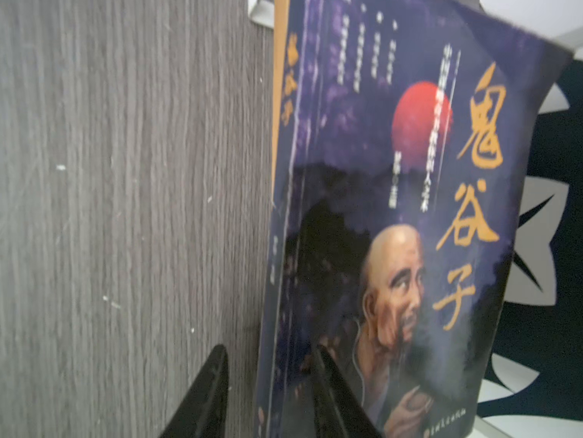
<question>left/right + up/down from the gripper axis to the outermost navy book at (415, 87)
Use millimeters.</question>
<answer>61 millimeters right, 82 millimeters up.</answer>
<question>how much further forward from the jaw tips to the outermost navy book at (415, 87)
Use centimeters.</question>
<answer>5.6 centimeters.</answer>
